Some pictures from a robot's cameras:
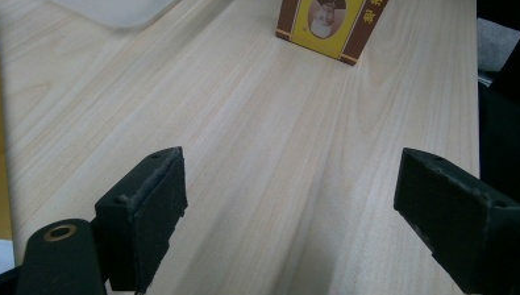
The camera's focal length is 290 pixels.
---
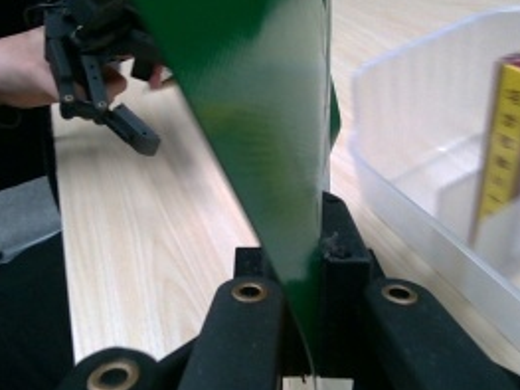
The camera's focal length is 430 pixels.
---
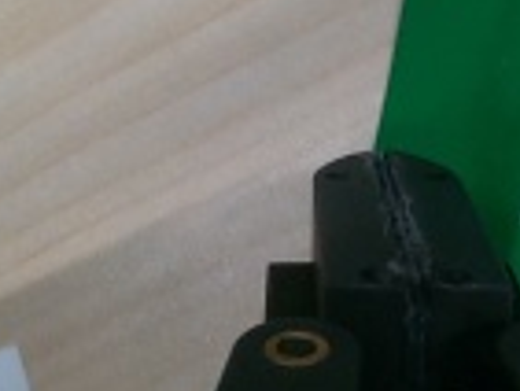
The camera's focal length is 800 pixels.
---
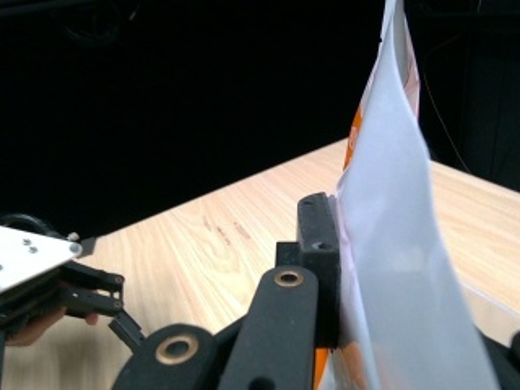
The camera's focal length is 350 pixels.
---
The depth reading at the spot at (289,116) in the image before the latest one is 13 cm.
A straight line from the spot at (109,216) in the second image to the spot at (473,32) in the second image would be 30 cm long.
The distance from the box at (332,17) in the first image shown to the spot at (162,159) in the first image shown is 14 cm.
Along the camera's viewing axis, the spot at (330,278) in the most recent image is 8 cm out.
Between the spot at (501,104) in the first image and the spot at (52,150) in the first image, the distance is 38 cm.
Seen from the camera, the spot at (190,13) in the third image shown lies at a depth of 14 cm.
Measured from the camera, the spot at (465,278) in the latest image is 33 cm away.
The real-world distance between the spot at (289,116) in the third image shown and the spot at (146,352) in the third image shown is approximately 4 cm.
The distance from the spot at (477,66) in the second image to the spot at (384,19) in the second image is 25 cm.
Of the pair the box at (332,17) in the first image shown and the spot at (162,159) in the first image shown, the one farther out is the box at (332,17) in the first image shown.
